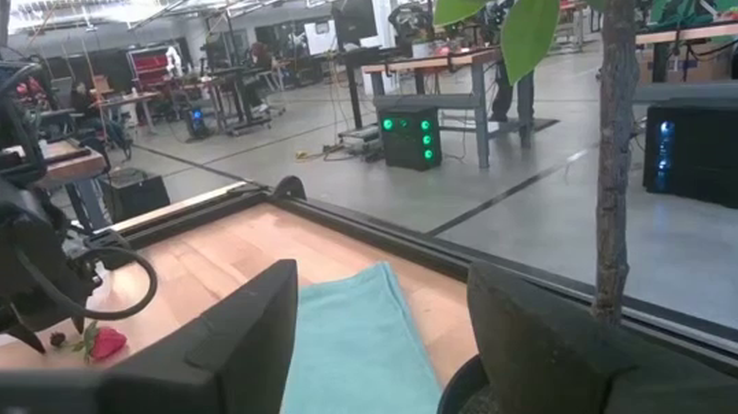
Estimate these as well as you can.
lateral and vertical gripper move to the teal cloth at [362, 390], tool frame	right by 0.1in; down by 7.2in
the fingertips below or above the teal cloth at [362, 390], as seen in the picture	above
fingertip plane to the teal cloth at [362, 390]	6.6in
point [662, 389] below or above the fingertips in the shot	below
